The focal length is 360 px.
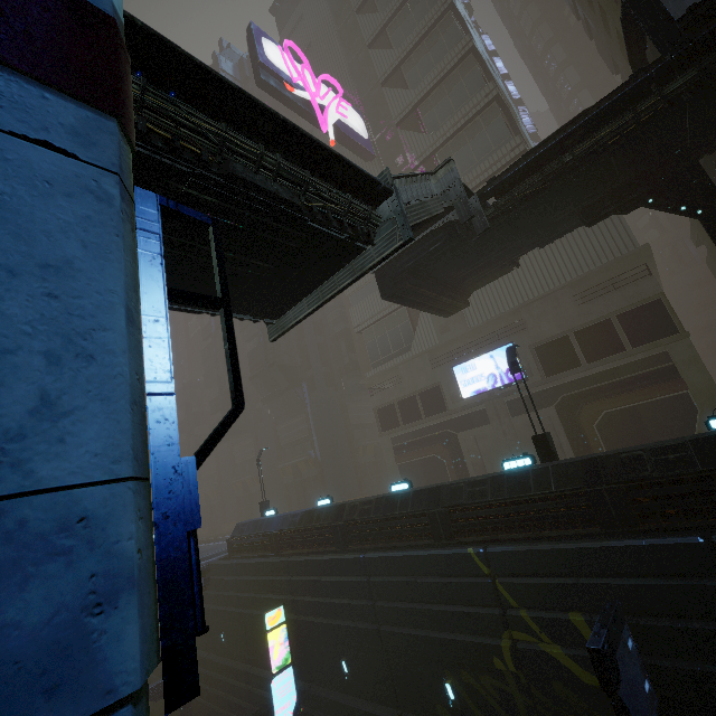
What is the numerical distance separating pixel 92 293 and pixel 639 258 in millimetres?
29455

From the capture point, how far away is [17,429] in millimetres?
1598

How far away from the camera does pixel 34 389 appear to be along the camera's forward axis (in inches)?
66.5

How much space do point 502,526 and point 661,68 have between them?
14784mm

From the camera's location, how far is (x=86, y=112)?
2438 millimetres

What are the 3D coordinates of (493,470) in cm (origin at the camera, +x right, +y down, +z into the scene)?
(1039, 860, 2738)

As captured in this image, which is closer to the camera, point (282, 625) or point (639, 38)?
point (639, 38)

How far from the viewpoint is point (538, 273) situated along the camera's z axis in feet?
85.9

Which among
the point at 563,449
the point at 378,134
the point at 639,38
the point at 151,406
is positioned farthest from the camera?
the point at 378,134

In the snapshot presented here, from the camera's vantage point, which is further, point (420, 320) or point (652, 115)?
point (420, 320)

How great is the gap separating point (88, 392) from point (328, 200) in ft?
20.7

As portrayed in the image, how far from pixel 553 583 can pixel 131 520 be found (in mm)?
13060

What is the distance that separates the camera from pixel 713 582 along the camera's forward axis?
28.3ft

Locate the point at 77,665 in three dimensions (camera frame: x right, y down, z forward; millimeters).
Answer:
(-1141, 1251, 1458)

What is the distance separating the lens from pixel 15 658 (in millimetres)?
1354

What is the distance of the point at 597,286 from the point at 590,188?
15.5m

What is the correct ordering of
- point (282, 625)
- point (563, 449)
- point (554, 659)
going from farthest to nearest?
1. point (563, 449)
2. point (282, 625)
3. point (554, 659)

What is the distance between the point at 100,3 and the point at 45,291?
2.75m

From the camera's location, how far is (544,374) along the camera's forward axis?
25578 mm

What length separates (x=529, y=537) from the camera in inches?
466

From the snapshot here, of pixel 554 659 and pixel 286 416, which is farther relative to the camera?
pixel 286 416

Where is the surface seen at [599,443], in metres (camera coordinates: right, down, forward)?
(15.44, 5.48, 22.92)

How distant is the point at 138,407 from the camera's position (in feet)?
6.80
